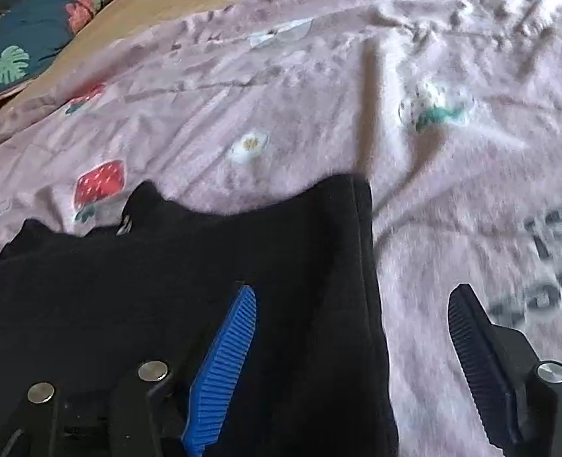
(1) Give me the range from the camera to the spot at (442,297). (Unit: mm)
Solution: Somewhere near 170 mm.
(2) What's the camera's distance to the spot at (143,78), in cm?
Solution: 47 cm or so.
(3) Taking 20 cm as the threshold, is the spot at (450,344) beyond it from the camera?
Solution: nope
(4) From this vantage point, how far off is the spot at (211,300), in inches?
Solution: Looks like 7 in.
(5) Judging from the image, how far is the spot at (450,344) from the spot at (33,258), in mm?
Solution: About 272 mm apart.
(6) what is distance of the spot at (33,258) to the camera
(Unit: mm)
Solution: 256 mm.
